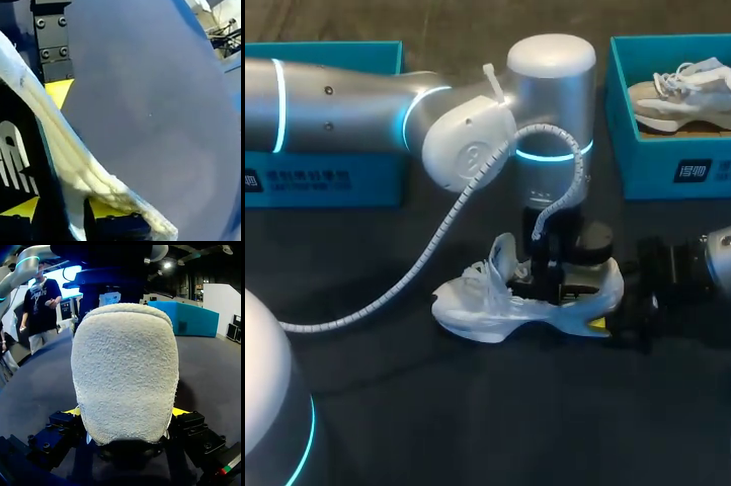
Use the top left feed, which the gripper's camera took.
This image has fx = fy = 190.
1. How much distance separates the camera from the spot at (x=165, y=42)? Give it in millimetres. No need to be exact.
Close to 256 millimetres.
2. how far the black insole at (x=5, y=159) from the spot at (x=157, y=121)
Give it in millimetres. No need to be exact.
Just about 169 millimetres.
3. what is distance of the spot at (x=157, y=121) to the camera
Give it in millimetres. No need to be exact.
Approximately 219 millimetres.
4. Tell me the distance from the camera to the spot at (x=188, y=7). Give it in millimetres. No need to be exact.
The depth is 334 millimetres.
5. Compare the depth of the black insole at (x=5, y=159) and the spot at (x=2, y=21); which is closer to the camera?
That would be the black insole at (x=5, y=159).
